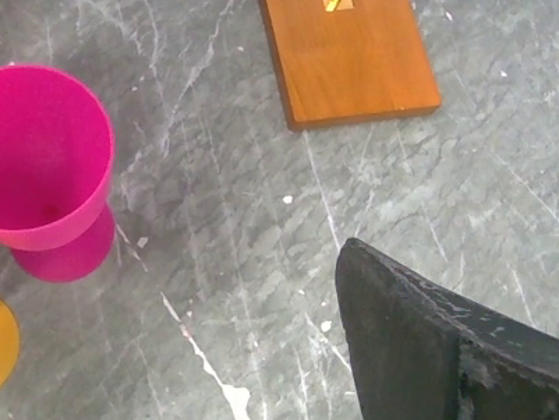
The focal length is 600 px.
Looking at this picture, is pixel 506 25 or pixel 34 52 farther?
pixel 506 25

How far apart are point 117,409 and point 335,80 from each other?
286 mm

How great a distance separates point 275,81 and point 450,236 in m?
0.18

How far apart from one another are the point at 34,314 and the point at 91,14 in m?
0.24

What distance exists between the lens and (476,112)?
20.27 inches

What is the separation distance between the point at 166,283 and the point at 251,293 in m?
0.06

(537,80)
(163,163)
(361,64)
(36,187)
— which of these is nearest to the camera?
(36,187)

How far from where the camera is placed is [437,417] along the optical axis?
0.10 m

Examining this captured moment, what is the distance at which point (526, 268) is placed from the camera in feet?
1.59

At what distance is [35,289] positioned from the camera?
15.63 inches

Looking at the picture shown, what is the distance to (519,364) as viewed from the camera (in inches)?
3.11

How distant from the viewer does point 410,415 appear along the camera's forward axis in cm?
10.7

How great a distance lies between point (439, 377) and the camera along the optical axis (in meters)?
0.10

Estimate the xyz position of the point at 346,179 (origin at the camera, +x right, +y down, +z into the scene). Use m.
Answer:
(0.049, -0.024, 0.472)

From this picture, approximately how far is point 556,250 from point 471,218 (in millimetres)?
69

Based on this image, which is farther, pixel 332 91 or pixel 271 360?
pixel 332 91

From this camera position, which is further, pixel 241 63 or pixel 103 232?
pixel 241 63

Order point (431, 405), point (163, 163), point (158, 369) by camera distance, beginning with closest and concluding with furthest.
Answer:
point (431, 405), point (158, 369), point (163, 163)

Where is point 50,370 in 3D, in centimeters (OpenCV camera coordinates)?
(-15.1, 10.6, 38.6)

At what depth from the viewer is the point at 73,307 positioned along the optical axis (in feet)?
1.31

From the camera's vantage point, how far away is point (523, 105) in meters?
0.53

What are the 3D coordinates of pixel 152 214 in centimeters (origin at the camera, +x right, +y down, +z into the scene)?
(-9.3, 0.3, 43.0)

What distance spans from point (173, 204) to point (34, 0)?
20.5 cm
